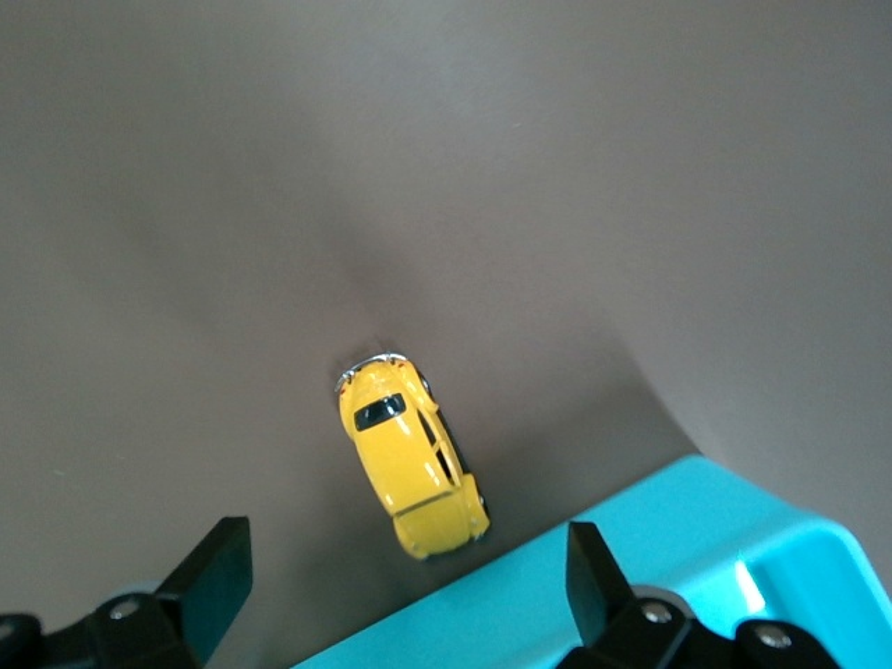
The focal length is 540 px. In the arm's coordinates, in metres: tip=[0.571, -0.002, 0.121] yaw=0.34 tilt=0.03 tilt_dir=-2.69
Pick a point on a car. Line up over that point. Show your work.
Car: pixel (409, 453)
Where the gripper would land: (431, 434)
Offset right in the picture: about -0.010 m
Offset up in the picture: about -0.008 m
Picture right, in the arm's axes = (cos(yaw), sin(yaw)) = (cos(0.34), sin(0.34)) = (0.943, 0.333)
Picture up, in the arm's axes = (-sin(yaw), cos(yaw)) = (-0.333, 0.943)
Move = offset right * picture right + offset up * picture up = -0.010 * (0.943, 0.333) + (-0.008) * (-0.333, 0.943) = (-0.007, -0.011) m
New position = tip + move = (0.571, -0.002) + (-0.007, -0.011) = (0.564, -0.013) m
Distance to move = sqrt((-0.007)^2 + (-0.011)^2) = 0.013 m
Lined up to begin with (within 0.02 m)? 0.013 < 0.02, so yes
